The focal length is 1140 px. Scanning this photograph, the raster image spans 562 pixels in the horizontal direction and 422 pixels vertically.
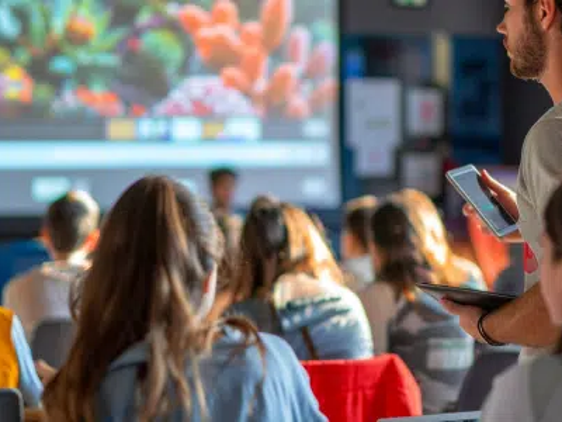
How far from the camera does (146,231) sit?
1757 millimetres

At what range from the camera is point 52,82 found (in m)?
8.14

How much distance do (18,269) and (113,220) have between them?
6.46 metres

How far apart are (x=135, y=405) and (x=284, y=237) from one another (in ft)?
6.32

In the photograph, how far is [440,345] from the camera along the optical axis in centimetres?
384

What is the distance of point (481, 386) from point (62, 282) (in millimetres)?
1913

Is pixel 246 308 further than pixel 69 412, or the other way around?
pixel 246 308

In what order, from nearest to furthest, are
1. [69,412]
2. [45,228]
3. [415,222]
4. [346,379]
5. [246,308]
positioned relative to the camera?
[69,412] → [346,379] → [246,308] → [415,222] → [45,228]

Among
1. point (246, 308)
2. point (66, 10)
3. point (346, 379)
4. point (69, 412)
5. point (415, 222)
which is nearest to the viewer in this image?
point (69, 412)

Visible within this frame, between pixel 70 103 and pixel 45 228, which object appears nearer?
pixel 45 228

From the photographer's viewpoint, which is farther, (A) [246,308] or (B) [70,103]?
(B) [70,103]

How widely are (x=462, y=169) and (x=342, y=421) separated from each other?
95 cm

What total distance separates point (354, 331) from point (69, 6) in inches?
208

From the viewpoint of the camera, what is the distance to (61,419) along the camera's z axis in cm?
172

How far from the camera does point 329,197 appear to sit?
28.5 ft

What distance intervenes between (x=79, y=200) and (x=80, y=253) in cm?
24

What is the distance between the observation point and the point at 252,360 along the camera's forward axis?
1.77 metres

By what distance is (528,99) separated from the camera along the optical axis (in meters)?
9.09

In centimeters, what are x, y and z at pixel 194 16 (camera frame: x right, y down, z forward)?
(-63, -142, 833)

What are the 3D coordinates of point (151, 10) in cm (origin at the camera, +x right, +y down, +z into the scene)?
(-94, -144, 825)

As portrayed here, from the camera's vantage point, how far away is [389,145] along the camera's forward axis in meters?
8.93

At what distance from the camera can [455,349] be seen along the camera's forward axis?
12.6 ft

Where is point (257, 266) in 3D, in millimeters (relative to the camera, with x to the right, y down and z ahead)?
(-71, 171, 3518)
